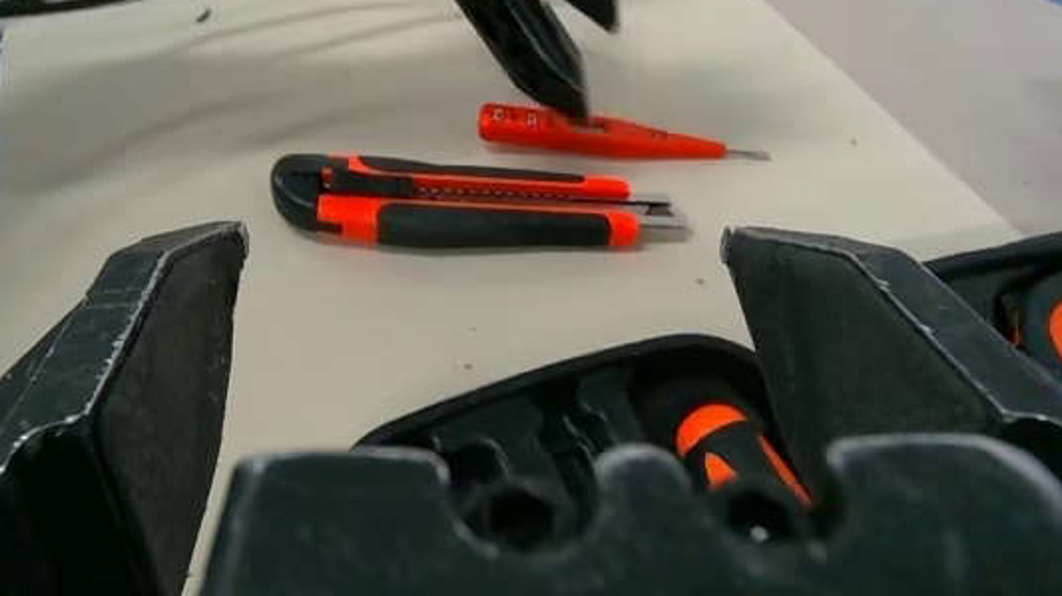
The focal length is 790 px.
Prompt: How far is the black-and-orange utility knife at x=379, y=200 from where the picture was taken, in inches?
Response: 11.3 inches

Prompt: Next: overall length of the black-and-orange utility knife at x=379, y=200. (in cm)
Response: 15.4 centimetres

